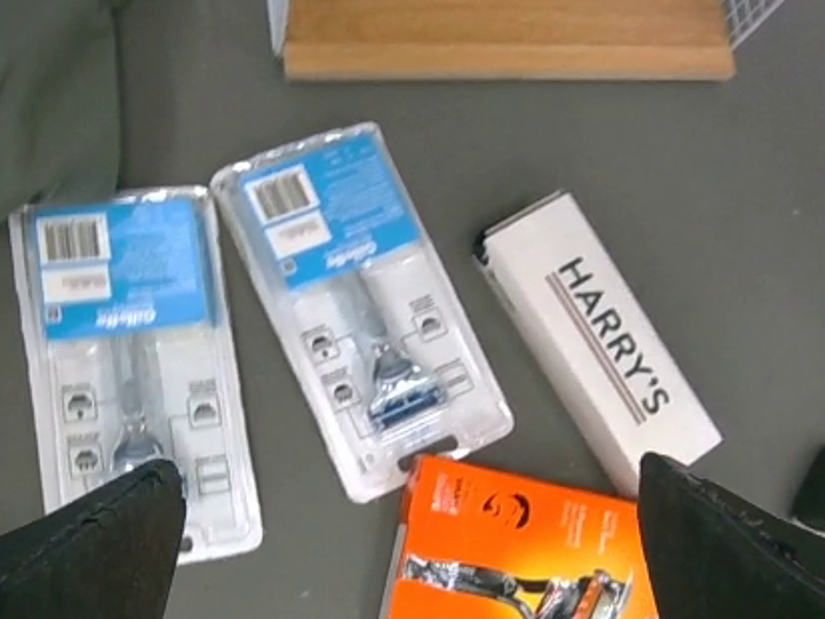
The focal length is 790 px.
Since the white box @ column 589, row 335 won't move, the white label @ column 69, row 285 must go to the right in the image to meet it.
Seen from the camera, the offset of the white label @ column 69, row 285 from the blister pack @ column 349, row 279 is 13.8 centimeters to the left, 0.8 centimeters down and 4.2 centimeters back.
